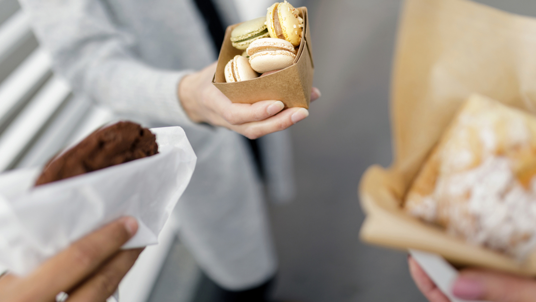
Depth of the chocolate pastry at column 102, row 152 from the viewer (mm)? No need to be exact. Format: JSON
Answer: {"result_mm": 227}
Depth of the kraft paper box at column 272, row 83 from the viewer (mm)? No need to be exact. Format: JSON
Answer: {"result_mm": 273}
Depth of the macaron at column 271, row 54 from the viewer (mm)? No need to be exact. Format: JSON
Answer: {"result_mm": 277}
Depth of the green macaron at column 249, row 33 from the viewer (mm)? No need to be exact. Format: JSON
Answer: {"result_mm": 301}
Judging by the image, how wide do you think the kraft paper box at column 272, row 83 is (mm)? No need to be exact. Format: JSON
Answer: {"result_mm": 80}
